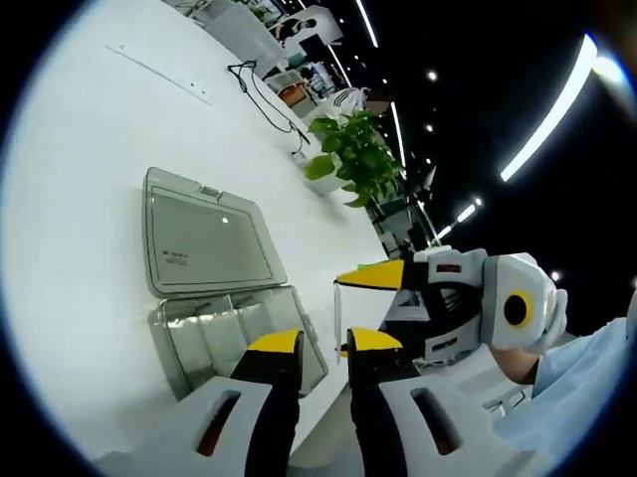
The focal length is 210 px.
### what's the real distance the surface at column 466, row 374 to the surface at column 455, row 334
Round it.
approx 263 cm

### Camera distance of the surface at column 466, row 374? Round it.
Estimated at 163 cm.

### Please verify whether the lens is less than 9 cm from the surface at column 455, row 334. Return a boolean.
false

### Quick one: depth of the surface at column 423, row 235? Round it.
517 cm, roughly.

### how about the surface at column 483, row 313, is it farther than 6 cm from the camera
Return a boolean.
true

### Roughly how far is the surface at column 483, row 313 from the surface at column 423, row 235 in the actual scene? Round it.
They're about 563 cm apart.

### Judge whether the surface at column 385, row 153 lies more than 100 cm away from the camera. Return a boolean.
false

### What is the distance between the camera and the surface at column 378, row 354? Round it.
7 cm, roughly.

